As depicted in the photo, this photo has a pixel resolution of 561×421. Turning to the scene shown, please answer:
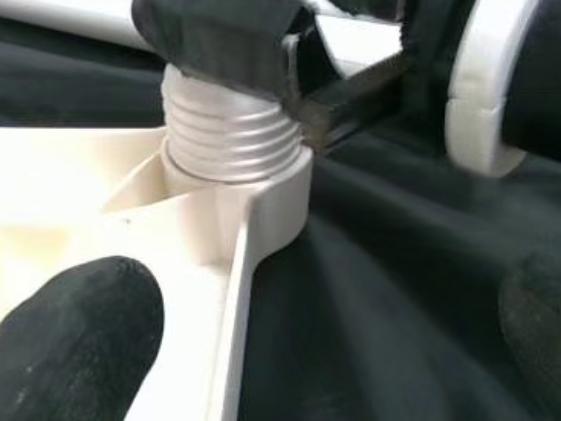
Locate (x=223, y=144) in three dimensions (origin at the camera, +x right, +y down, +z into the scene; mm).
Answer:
(-20, -23, 221)

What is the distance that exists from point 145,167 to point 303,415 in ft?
0.37

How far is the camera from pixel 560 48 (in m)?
0.13

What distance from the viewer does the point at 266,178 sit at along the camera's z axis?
0.23m

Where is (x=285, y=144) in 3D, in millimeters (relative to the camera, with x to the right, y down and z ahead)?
(1, -24, 229)

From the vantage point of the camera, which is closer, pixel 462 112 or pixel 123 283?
pixel 123 283

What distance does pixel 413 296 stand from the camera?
24.4 cm

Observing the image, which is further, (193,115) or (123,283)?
(193,115)

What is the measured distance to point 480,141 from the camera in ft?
0.50

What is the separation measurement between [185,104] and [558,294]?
0.16 meters

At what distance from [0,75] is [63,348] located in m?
0.35

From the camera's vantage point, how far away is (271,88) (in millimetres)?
172

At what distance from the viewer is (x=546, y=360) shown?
8.4cm

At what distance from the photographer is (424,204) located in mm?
288

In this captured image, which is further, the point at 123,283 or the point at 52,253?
the point at 52,253

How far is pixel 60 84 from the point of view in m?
0.37

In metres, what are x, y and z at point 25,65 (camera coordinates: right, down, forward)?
(-0.158, -0.089, 0.386)

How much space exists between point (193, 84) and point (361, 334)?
108 mm

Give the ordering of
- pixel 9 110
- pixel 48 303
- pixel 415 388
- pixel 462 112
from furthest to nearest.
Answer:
pixel 9 110 > pixel 415 388 > pixel 462 112 > pixel 48 303

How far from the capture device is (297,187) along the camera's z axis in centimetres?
24.4

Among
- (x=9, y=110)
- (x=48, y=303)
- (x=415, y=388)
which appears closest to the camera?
(x=48, y=303)

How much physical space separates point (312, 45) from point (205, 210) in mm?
93
